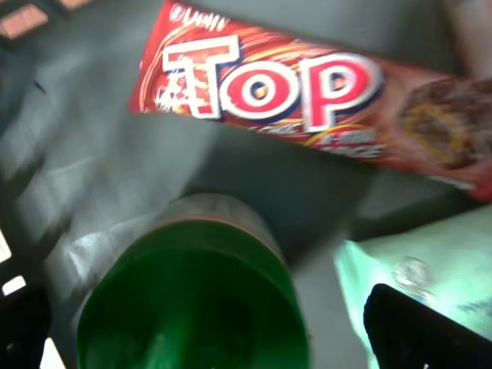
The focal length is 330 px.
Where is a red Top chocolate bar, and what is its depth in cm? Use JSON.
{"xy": [417, 121], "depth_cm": 13.9}
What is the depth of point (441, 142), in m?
0.14
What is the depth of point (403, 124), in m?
0.14
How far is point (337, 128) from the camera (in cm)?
14.2
